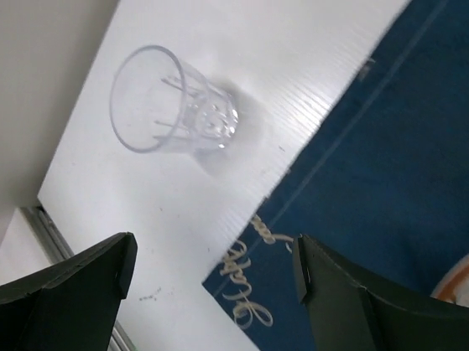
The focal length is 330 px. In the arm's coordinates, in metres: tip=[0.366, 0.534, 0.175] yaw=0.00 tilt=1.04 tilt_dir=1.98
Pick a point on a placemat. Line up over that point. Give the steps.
Placemat: pixel (385, 167)
Spot straight below the gripper: (319, 228)
Gap right in the image: about 0.050 m
Gap up in the image: about 0.047 m
Image right, in the arm's axes = (cos(yaw), sin(yaw)) = (cos(0.00), sin(0.00)) = (1.000, 0.000)
Image up, in the arm's axes = (-sin(yaw), cos(yaw)) = (0.000, 1.000)
Move = gap right * image right + gap up * image up = 0.050 * (1.000, 0.000) + 0.047 * (0.000, 1.000) = (0.050, 0.047) m
Goal = tip + move = (0.366, 0.534) + (0.050, 0.047) = (0.416, 0.581) m
Length of the move = sqrt(0.050^2 + 0.047^2) = 0.069 m
Lined up already (within 0.02 m)? 0.069 >= 0.02, so no
